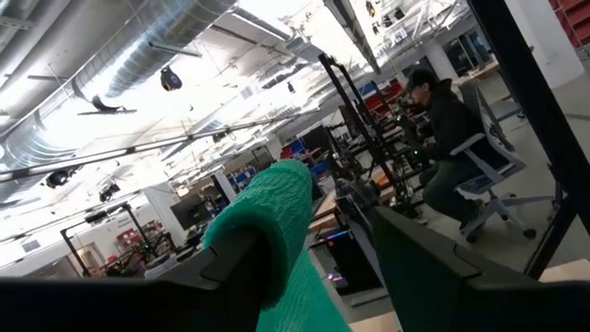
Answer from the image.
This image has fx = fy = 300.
### Please report the left/right offset of the roll at column 267, row 221 from the gripper. Report lengths in m.
0.018 left

### At what distance from the camera does the roll at column 267, row 221 appear? Report lengths in m.
0.084

